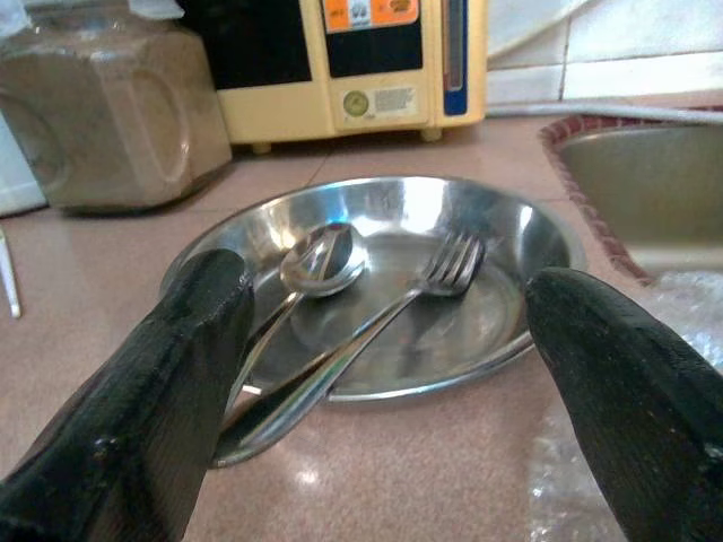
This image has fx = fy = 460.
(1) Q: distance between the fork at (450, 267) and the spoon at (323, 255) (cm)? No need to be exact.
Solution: 6 centimetres
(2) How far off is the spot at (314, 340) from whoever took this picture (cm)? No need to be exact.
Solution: 19 centimetres
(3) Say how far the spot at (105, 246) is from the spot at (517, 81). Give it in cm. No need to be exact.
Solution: 43 centimetres
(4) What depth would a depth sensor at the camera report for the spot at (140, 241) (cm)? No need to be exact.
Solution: 29 centimetres
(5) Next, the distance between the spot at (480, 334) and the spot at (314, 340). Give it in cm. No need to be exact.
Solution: 7 centimetres
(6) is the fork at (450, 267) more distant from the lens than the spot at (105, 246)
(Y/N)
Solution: N
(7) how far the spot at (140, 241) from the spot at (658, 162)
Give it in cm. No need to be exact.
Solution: 44 centimetres
